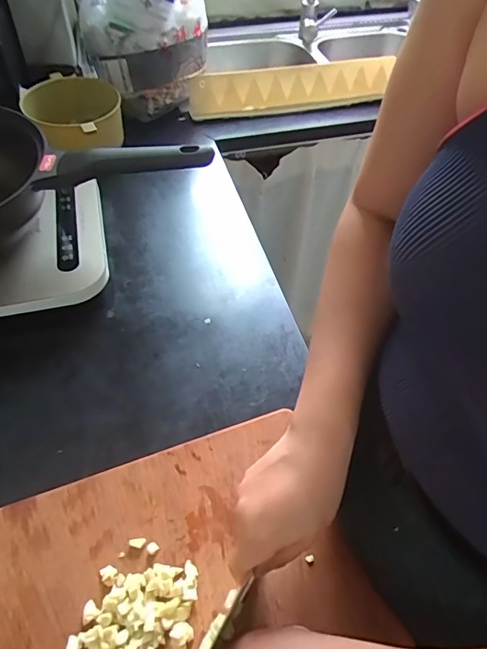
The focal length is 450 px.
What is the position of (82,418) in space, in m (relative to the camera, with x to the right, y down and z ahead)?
(-0.178, 0.104, 0.494)

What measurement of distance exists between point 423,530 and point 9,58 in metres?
0.91

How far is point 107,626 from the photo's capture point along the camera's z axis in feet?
1.14

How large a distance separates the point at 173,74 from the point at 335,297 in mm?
711

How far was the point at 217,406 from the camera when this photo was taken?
51.6cm

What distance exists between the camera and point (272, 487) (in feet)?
1.06

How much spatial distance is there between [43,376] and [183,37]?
68.3 cm

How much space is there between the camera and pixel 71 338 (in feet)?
1.88

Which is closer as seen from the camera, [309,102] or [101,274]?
[101,274]

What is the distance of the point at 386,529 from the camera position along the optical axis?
0.34 m

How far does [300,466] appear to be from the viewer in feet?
1.07

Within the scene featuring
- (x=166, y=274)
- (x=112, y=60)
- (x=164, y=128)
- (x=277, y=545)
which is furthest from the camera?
(x=164, y=128)

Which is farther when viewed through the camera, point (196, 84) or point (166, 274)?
point (196, 84)

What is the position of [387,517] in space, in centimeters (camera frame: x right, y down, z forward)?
(10.7, 14.4, 33.6)

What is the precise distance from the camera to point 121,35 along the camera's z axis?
772 millimetres

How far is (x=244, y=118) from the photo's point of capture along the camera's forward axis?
0.92 metres

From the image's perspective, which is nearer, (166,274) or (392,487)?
(392,487)

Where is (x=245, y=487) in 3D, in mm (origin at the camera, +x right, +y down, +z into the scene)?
(2, 123, 339)

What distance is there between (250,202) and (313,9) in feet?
1.94

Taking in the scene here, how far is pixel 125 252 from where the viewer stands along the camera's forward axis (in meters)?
0.67

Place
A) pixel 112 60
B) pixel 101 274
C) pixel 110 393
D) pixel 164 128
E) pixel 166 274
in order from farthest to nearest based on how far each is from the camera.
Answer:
pixel 164 128 > pixel 112 60 > pixel 166 274 > pixel 101 274 > pixel 110 393

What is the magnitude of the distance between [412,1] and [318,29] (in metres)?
0.30

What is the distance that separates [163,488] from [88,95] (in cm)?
75.6
